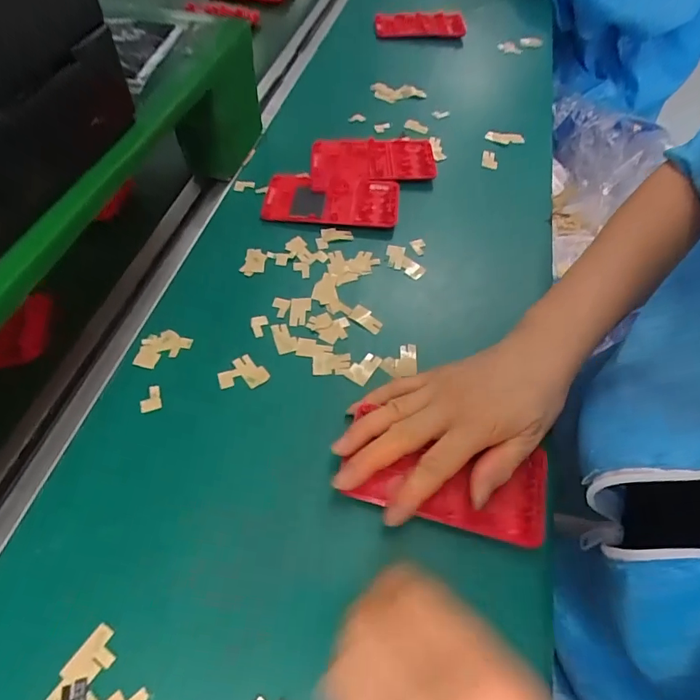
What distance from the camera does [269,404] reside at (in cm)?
32.4

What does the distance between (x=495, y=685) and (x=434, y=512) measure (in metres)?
0.132

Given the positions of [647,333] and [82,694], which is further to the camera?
[647,333]

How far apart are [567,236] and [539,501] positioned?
0.568 meters

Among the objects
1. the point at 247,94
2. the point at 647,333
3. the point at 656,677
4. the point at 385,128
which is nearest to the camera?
the point at 656,677

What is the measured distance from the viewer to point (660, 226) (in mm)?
321

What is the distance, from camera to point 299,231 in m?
0.420

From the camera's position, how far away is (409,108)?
0.566 m

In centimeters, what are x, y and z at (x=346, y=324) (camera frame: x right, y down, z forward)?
(-0.3, -1.9, 36.3)

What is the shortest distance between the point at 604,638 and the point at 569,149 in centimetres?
78.8

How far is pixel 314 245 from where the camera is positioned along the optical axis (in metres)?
0.412

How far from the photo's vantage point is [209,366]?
1.118ft

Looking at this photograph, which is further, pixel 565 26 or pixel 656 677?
pixel 565 26

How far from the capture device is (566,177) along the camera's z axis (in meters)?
0.818

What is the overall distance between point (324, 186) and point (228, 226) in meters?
0.101

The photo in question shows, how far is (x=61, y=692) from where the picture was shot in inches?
9.06

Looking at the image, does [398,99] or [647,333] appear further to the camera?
[398,99]

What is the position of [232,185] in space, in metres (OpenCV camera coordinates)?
(-0.114, -0.160, 0.456)

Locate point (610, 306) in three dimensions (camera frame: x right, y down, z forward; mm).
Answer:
(169, -28, 308)

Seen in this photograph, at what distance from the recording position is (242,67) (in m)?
0.427

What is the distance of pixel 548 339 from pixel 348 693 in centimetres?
22.7

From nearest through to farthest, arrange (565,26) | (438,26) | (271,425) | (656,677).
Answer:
(656,677), (271,425), (438,26), (565,26)

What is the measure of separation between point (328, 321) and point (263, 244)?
100 mm
